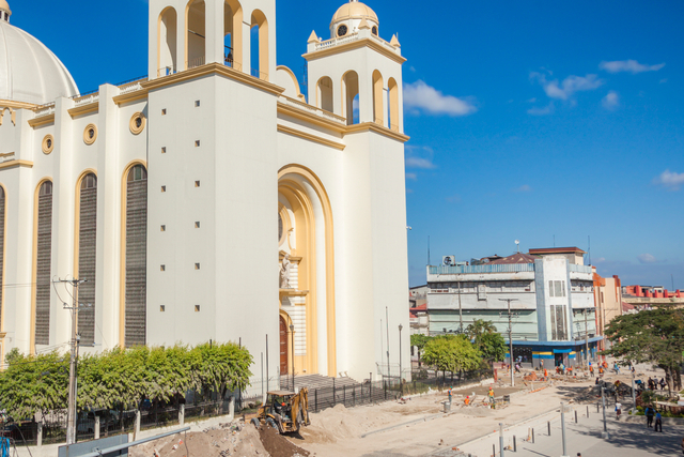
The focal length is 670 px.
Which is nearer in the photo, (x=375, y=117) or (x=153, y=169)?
(x=153, y=169)

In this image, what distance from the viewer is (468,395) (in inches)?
1737

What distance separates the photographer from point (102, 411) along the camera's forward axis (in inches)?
1189

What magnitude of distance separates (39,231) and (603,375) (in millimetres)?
47986

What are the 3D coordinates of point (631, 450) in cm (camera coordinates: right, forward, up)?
(1194, 2966, -920)

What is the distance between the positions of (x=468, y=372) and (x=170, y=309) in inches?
1109

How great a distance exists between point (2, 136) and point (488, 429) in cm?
3711

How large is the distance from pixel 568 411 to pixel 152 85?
29.8 metres

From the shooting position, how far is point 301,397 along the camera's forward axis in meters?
31.6

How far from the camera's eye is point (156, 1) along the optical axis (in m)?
38.5

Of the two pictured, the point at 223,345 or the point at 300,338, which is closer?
the point at 223,345

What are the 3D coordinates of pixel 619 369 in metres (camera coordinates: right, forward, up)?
(27.59, 71.12, -14.11)

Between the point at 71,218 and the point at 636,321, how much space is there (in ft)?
129

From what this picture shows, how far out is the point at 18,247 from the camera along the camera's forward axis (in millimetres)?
42038

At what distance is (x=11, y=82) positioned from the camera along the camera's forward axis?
179ft

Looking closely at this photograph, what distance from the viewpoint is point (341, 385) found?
1656 inches

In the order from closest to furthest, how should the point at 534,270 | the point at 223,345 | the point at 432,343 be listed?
the point at 223,345, the point at 432,343, the point at 534,270

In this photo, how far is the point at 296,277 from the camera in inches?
1756

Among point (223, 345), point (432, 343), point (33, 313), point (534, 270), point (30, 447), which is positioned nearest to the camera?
point (30, 447)

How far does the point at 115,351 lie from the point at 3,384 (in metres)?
5.08

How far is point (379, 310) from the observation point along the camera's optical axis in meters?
45.0

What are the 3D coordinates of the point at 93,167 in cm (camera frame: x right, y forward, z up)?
(-1517, 3960, 372)
